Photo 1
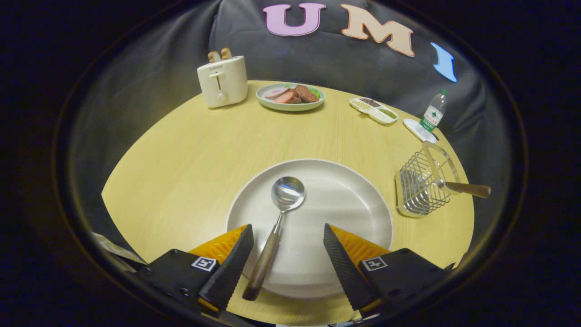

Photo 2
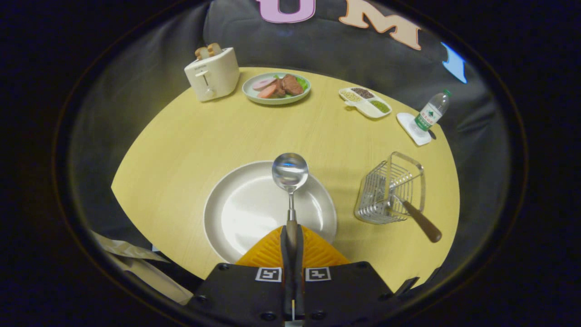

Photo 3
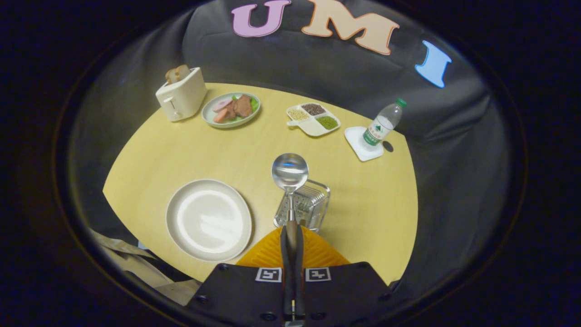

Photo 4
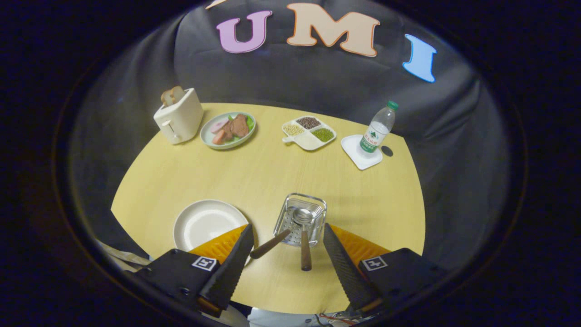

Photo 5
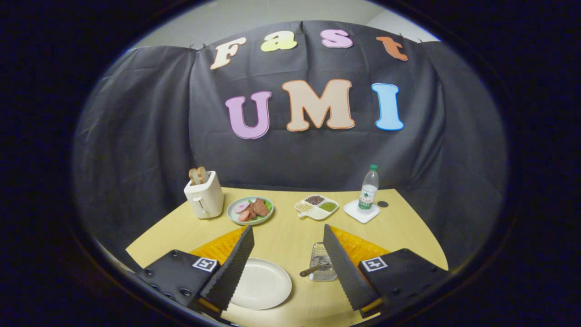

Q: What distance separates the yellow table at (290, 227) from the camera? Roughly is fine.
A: roughly 51 cm
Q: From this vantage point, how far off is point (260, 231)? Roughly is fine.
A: roughly 49 cm
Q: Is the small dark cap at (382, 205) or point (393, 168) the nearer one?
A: the small dark cap at (382, 205)
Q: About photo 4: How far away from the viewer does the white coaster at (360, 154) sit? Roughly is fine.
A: roughly 45 cm
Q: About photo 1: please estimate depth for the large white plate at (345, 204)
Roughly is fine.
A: roughly 20 cm
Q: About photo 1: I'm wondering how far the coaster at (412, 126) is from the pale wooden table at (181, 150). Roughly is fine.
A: roughly 70 cm
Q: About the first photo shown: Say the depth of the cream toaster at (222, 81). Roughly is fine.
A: roughly 31 cm
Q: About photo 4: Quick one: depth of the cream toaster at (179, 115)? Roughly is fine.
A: roughly 36 cm
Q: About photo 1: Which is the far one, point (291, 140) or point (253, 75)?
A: point (253, 75)
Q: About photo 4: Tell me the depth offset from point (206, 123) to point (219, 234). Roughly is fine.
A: roughly -20 cm
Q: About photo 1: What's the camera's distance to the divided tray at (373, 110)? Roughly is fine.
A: roughly 40 cm
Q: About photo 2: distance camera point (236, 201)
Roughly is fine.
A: roughly 24 cm
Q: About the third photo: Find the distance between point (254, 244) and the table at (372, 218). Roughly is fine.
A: roughly 31 cm
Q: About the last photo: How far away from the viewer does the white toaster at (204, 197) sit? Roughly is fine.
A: roughly 52 cm
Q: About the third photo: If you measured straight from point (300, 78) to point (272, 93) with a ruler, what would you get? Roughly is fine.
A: roughly 15 cm
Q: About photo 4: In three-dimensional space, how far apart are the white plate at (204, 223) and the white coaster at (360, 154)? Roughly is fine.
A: roughly 51 cm
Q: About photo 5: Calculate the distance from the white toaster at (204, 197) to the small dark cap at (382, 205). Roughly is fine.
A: roughly 76 cm
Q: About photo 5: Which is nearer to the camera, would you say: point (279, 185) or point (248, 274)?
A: point (248, 274)
